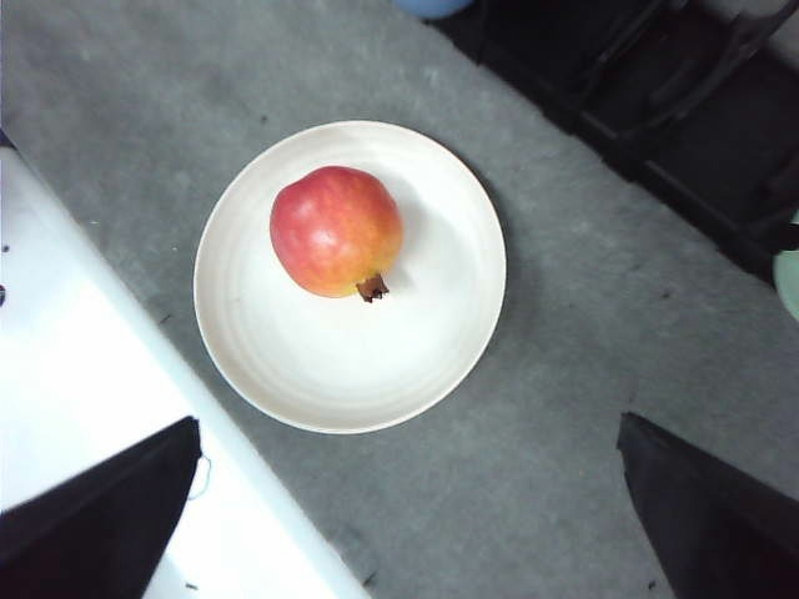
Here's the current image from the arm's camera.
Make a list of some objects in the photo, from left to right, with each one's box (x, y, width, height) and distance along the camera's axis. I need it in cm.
white sink: [0, 149, 367, 450], 39.8 cm
white plate: [194, 121, 312, 312], 36.8 cm
black dish rack: [432, 0, 367, 283], 33.3 cm

